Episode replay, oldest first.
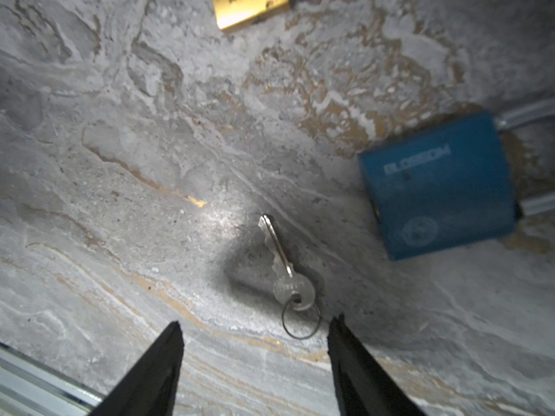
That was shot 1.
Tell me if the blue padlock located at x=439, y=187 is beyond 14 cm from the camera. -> No
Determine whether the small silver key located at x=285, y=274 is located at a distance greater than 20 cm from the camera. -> No
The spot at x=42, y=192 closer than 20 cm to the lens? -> Yes
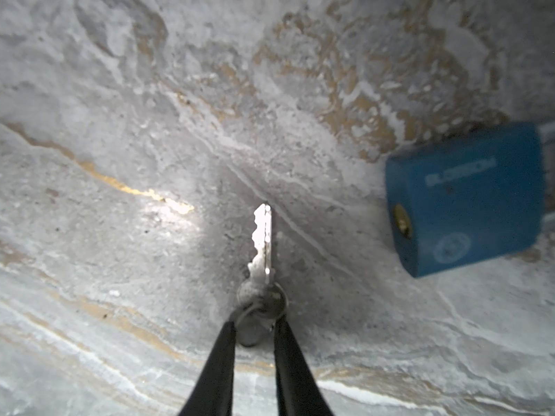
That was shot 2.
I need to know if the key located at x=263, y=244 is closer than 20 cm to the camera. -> Yes
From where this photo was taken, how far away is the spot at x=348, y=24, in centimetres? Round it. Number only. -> 7
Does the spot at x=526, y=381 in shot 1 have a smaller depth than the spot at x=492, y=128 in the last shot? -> No
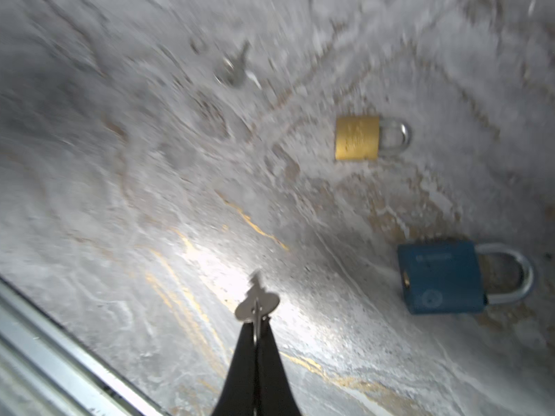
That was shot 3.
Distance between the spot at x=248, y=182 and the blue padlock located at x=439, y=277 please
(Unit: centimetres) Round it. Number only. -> 12
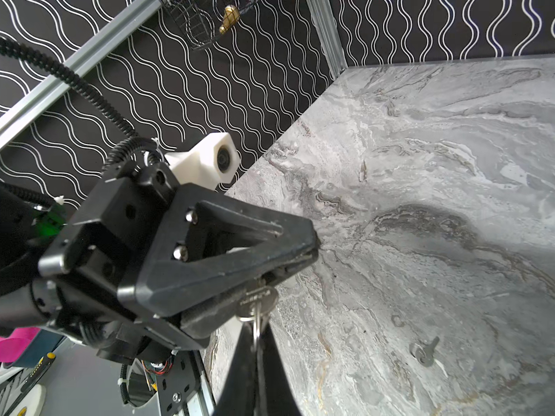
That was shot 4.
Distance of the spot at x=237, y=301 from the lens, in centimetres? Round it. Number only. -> 12
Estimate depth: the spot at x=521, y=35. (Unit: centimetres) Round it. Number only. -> 44
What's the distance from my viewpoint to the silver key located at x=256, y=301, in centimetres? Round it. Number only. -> 12
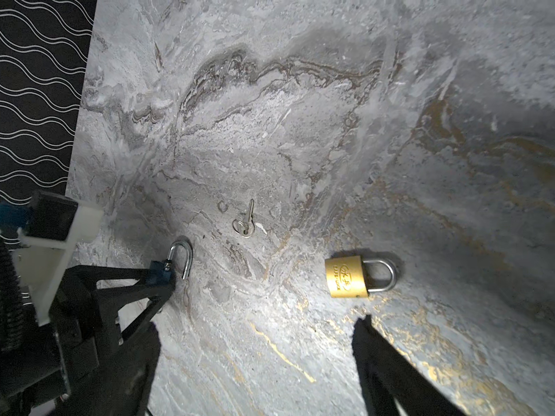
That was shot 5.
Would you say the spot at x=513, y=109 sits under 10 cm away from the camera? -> No
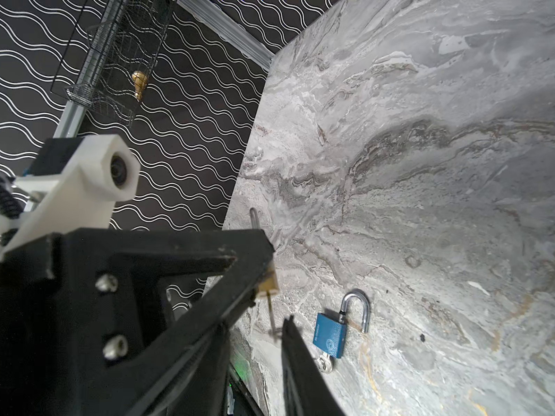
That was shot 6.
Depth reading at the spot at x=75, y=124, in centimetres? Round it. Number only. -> 44
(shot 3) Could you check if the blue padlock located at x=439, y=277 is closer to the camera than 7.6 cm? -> No
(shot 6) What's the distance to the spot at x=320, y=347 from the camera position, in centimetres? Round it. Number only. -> 28
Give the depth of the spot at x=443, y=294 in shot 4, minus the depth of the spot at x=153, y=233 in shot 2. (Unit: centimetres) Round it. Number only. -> 20
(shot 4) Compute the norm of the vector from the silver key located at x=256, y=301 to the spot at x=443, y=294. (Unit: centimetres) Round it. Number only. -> 26
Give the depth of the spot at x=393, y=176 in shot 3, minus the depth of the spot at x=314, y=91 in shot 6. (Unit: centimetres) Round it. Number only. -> -31
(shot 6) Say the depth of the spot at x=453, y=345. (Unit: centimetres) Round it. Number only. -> 21
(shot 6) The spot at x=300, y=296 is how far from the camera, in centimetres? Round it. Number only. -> 35
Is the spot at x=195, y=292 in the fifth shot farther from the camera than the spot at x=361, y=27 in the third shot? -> Yes
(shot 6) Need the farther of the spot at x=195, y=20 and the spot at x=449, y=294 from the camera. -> spot at x=195, y=20
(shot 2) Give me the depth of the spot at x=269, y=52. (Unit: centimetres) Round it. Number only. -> 7
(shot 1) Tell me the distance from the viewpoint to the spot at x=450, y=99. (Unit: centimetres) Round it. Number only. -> 8
